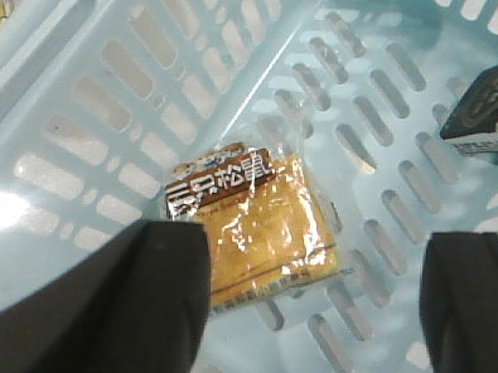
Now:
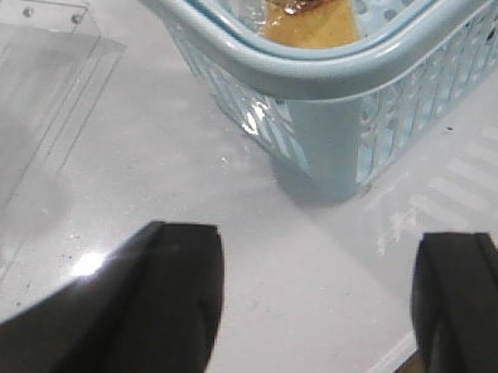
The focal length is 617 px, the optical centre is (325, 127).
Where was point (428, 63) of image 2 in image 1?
hidden
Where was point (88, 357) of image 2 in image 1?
on the gripper
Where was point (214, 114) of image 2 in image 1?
hidden
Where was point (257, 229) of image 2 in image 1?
out of view
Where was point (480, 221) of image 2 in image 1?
out of view
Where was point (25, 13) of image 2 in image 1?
out of view
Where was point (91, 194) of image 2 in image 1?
out of view
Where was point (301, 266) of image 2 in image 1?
out of view
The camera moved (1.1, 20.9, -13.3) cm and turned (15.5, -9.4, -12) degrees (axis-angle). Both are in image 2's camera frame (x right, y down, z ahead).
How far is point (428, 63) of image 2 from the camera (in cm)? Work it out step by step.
In image 1: hidden, so can't triangulate
Estimated depth ~ 34.7 cm
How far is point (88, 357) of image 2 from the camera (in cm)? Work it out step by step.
In image 1: it moves with the camera, so can't triangulate
Estimated depth ~ 7.8 cm
